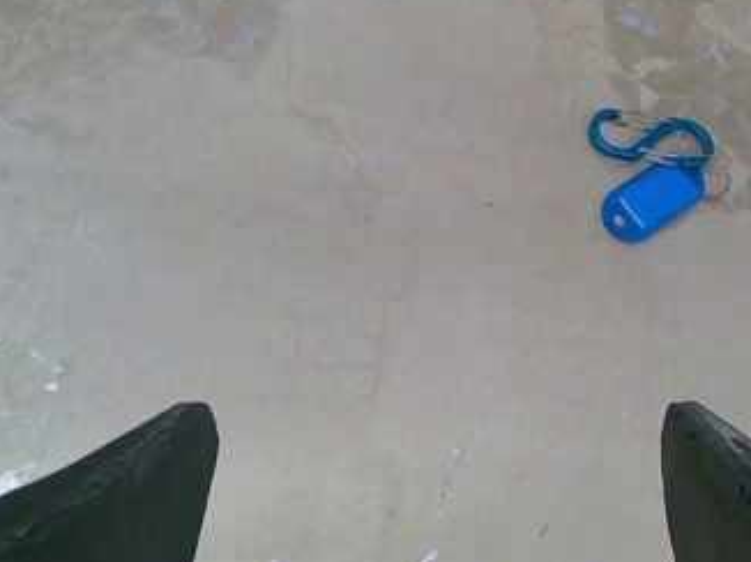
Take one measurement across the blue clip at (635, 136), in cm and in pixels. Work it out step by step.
True span ≈ 5.3 cm
Endpoints: (588, 130), (716, 148)
Apparent span = sqrt((716 - 588)^2 + (148 - 130)^2) = 129 px
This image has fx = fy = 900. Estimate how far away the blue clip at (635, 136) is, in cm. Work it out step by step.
Distance = focal length * true span / apparent span = 900 * 5.3 / 129 = 37.0 cm
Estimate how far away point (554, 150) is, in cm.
34.6
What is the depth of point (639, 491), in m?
0.319
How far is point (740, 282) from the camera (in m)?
0.355
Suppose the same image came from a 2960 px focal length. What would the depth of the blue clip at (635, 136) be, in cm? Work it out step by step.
Distance = focal length * true span / apparent span = 2960 * 5.3 / 129 = 121.6 cm
